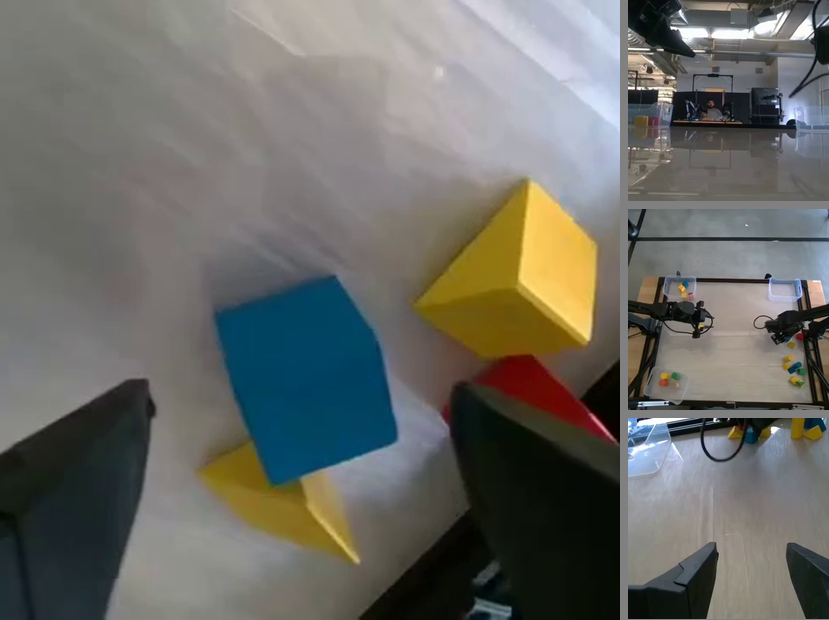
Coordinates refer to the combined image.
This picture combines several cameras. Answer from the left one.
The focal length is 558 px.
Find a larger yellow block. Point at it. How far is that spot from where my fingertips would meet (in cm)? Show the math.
Where the fingertips would meet: at (308, 402), depth ≈ 10.9 cm
Larger yellow block: at (515, 274), depth ≈ 11.4 cm
Ahead = object depth - fingertip depth = 11.4 - 10.9 = 0.5 cm
Right of the fingertips ≈ 4.3 cm
Down from the fingertips ≈ -2.5 cm
Distance = sqrt(ahead^2 + right^2 + down^2) = sqrt(0.5^2 + 4.3^2 + (-2.5)^2) = 5.0 cm
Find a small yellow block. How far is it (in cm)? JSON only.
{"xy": [282, 500], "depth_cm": 13.9}
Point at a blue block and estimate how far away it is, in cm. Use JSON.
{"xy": [305, 374], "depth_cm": 11.6}
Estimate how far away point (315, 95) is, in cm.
11.5
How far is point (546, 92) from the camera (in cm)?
12.0
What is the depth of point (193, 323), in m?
0.137
